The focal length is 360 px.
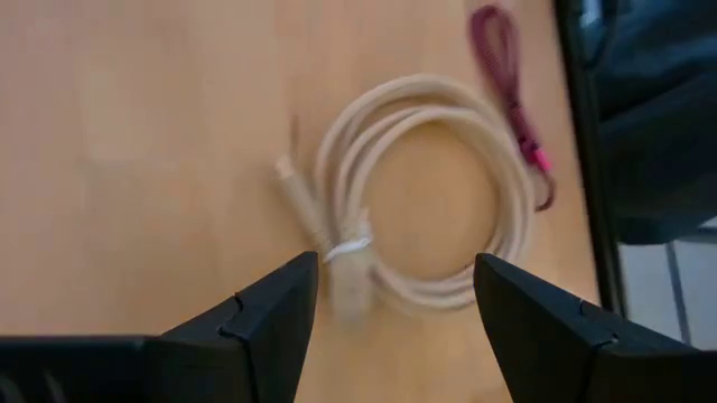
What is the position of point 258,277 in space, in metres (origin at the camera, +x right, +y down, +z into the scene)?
(-0.055, 0.038, 0.190)

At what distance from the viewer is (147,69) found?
179 millimetres

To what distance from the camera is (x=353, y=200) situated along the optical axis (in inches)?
8.24

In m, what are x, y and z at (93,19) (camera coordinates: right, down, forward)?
(-0.129, -0.089, 0.172)

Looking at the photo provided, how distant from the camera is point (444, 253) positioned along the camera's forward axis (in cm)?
23.6

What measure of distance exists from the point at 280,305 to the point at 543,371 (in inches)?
2.14

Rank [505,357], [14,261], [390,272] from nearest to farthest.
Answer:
[505,357] < [14,261] < [390,272]

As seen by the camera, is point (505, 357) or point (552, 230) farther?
point (552, 230)

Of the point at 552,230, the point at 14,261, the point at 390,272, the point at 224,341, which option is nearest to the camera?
the point at 224,341

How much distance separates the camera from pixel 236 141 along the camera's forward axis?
192 mm

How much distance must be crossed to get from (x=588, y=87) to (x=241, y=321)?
13.19 inches

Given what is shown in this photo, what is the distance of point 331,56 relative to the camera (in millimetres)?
218

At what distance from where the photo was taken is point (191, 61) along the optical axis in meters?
0.187

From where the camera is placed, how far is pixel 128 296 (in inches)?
6.57

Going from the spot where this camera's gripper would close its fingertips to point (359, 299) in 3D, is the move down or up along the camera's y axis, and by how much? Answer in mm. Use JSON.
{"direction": "down", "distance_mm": 35}

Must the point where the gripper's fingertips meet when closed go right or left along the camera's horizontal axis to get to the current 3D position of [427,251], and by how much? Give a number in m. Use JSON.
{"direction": "right", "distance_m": 0.031}

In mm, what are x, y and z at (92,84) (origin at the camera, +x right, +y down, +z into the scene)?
(-127, -57, 169)

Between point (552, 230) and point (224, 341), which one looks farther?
point (552, 230)

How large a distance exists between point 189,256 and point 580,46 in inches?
13.06

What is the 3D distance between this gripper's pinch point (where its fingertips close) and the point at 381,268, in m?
0.107

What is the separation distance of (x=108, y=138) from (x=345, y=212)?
12.4 cm

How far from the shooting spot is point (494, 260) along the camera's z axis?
9.8 cm

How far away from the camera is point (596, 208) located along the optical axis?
0.961 feet

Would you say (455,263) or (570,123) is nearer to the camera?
(455,263)

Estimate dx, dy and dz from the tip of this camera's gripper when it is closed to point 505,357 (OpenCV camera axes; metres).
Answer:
(0.024, 0.018, -0.023)

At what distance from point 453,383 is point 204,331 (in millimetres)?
210

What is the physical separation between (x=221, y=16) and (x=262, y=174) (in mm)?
89
